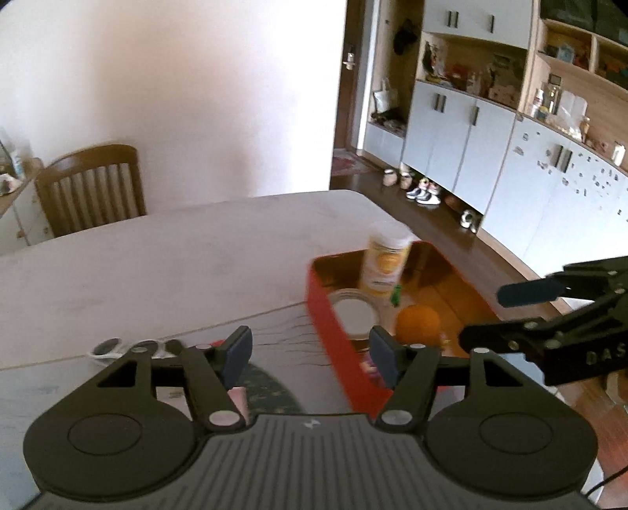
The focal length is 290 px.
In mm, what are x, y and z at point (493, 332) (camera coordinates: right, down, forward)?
(100, 38, 136)

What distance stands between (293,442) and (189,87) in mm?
1166

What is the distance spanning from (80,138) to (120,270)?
84.7 cm

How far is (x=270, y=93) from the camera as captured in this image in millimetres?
1035

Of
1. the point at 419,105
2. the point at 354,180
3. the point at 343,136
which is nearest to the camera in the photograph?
the point at 419,105

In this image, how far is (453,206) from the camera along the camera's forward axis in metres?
2.18

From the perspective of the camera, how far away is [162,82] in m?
0.82

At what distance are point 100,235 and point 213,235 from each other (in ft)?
0.77

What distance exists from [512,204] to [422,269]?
172.7 centimetres

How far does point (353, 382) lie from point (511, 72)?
2.47m

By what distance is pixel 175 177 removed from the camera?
1.08 meters

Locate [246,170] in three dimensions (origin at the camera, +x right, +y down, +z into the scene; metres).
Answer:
(-0.279, -0.394, 1.208)

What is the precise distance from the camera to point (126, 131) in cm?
86.9

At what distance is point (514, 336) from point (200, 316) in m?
0.33

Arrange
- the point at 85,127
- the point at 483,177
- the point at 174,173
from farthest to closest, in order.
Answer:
the point at 483,177 → the point at 174,173 → the point at 85,127

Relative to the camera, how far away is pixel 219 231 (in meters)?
0.48

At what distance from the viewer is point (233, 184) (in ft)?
4.01

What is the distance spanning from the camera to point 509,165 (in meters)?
1.54

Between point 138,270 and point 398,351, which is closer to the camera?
point 398,351

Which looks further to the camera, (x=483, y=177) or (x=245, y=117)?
(x=483, y=177)

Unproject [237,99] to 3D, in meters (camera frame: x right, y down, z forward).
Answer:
(-0.285, -0.631, 0.995)

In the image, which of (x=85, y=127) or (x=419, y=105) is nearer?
(x=85, y=127)

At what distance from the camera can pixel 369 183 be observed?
8.314 feet
